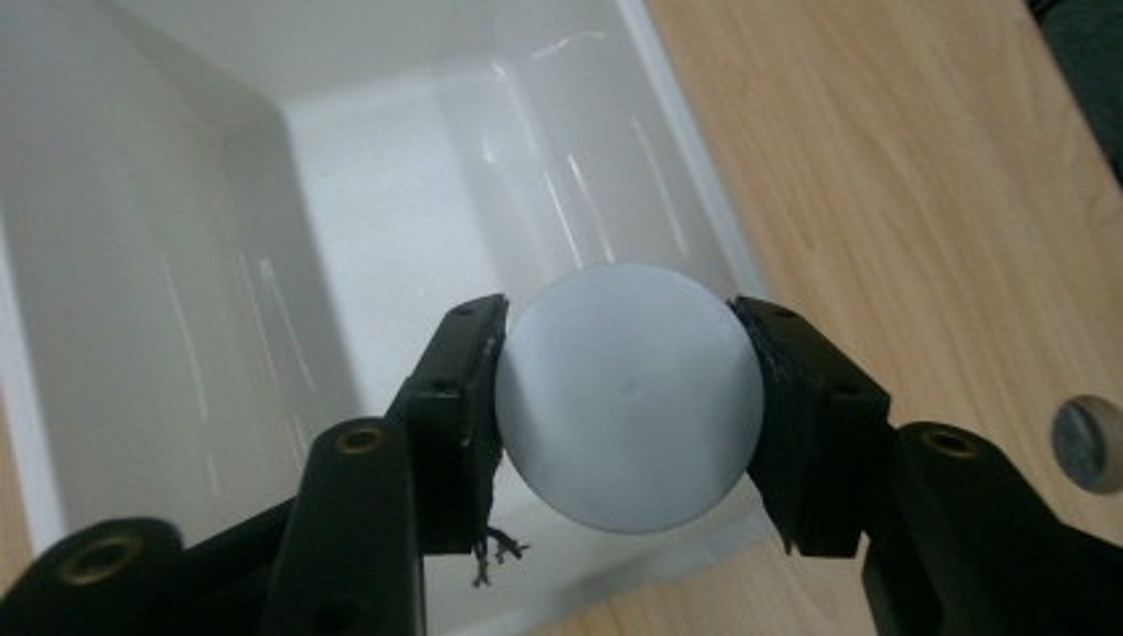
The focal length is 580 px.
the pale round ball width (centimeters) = 4.0
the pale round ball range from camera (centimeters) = 8.5
